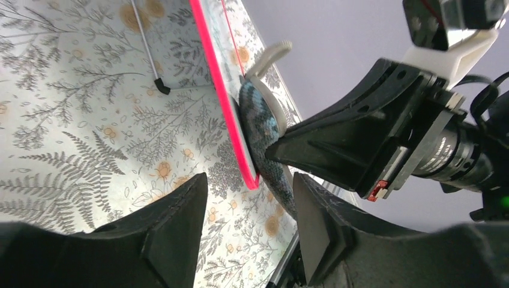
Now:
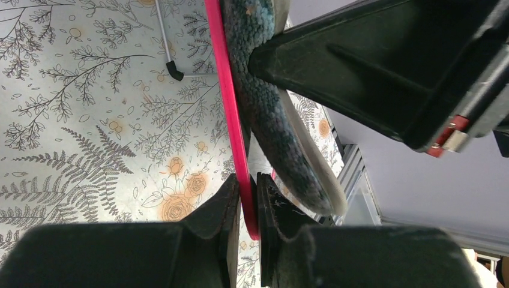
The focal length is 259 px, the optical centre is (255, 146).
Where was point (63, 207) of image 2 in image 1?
[61, 202]
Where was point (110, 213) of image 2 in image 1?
[103, 209]
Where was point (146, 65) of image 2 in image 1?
[137, 81]
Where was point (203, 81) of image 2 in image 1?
[188, 96]
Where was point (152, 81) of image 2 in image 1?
[143, 95]
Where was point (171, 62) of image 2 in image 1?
[159, 79]
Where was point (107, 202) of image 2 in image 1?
[100, 199]
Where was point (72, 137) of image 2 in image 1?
[71, 140]
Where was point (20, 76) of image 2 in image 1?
[29, 88]
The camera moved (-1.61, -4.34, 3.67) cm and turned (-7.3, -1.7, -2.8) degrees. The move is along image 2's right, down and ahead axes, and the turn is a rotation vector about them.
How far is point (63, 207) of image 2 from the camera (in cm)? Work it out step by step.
In image 1: (61, 202)
Lens distortion: small
With the camera's turn undone = (61, 202) rotated by (7.3, 1.7, 2.8) degrees = (74, 158)
Disparity in y = 158 - 207 = -49 px
Pixels from centre = 158 - 146 = 12 px
Depth = (focal length * move down - pixels from centre * move ahead) / disparity = (259 * (-4.34) - 12 * 3.67) / (-49) = (-1124.06 - 44.04) / (-49) = -1168.1 / (-49) = 23.8 cm
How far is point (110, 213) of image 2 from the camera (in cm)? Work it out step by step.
In image 1: (103, 209)
Lens distortion: small
With the camera's turn undone = (103, 209) rotated by (7.3, 1.7, 2.8) degrees = (114, 167)
Disparity in y = 167 - 213 = -46 px
Pixels from centre = 167 - 146 = 21 px
Depth = (focal length * move down - pixels from centre * move ahead) / disparity = (259 * (-4.34) - 21 * 3.67) / (-46) = (-1124.06 - 77.07) / (-46) = -1201.13 / (-46) = 26.1 cm
